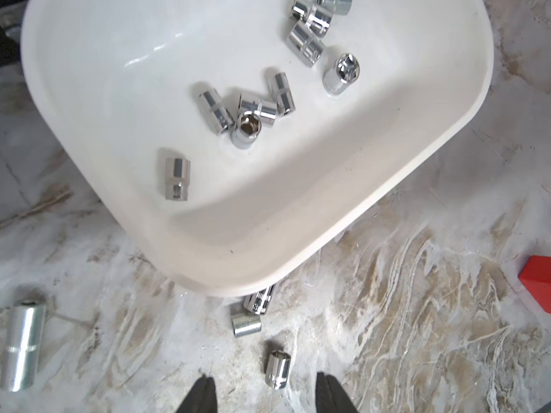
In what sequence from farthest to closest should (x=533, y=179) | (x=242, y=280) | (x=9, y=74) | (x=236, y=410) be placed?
(x=533, y=179)
(x=236, y=410)
(x=9, y=74)
(x=242, y=280)

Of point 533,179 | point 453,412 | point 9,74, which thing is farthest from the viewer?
point 533,179

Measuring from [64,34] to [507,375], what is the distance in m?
0.432

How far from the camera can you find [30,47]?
12.0 cm

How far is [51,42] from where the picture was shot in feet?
0.422

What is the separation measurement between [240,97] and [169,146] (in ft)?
0.187

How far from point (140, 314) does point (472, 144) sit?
12.16 inches

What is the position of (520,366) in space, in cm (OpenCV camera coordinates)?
(25.1, 15.4, 28.5)

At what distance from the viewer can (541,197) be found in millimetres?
294

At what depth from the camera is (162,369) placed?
190 mm

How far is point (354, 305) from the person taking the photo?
0.233 meters

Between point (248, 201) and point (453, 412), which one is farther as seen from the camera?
point (453, 412)

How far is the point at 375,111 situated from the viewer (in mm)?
237

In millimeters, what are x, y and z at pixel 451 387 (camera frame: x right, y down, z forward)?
(166, 161, 260)

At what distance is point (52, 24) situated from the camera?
0.418 feet

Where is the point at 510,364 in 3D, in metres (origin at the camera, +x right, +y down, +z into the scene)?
(0.236, 0.150, 0.281)

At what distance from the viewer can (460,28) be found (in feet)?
0.650

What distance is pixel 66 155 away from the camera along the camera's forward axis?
0.178 meters

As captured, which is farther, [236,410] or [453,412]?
[453,412]

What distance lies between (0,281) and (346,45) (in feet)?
0.922

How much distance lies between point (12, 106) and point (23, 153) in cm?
2.6

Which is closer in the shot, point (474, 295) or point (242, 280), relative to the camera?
point (242, 280)

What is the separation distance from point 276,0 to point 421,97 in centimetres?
13.0
